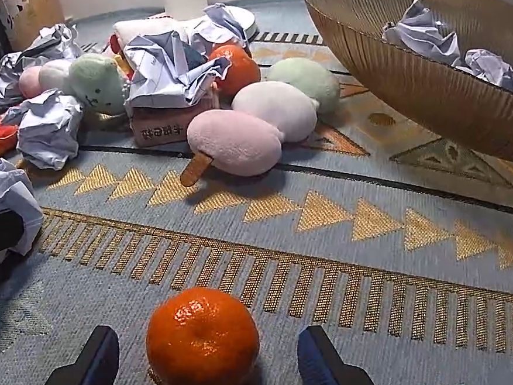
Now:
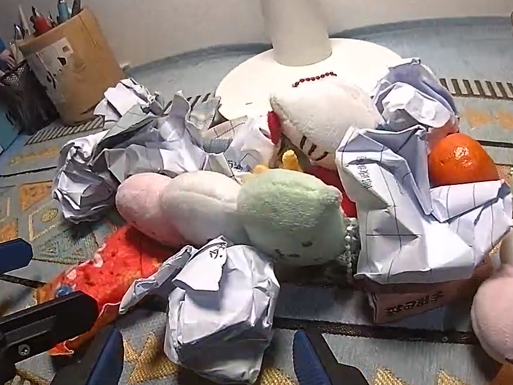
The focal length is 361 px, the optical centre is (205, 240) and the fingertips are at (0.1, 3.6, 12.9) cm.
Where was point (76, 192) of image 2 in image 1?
[3, 87]
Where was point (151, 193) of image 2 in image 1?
[35, 73]
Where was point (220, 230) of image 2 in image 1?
[60, 87]
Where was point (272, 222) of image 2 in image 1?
[80, 77]
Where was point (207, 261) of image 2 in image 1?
[44, 94]
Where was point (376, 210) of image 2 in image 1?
[135, 71]
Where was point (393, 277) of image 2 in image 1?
[132, 102]
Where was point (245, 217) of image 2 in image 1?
[71, 78]
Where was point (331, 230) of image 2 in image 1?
[111, 84]
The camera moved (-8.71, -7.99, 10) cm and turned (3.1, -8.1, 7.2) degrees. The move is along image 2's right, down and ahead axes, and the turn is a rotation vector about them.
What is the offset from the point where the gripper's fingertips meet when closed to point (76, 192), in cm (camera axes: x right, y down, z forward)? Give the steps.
Same point in image 1: (3, 87)
Lens distortion: too large to triangulate
Estimated depth ≈ 22.9 cm
Right of the camera ≈ -8.6 cm
Down from the camera ≈ -3.2 cm
Offset = (right, down, depth) − fingertips = (-8.6, -3.2, 22.9) − (0.1, 3.6, 12.9) = (-8.7, -6.8, 10.0) cm
Between the fingers? no
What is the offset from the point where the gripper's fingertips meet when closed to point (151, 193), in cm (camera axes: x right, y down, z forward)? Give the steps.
Same point in image 1: (35, 73)
Lens distortion: too large to triangulate
Estimated depth ≈ 16.5 cm
Right of the camera = (x − centre x) × depth / focal length = (151 − 205) × 16.5 / 361 = -2.5 cm
Down from the camera = (y − centre y) × depth / focal length = (193 − 240) × 16.5 / 361 = -2.1 cm
Offset = (right, down, depth) − fingertips = (-2.5, -2.1, 16.5) − (0.1, 3.6, 12.9) = (-2.6, -5.7, 3.6) cm
Between the fingers? no
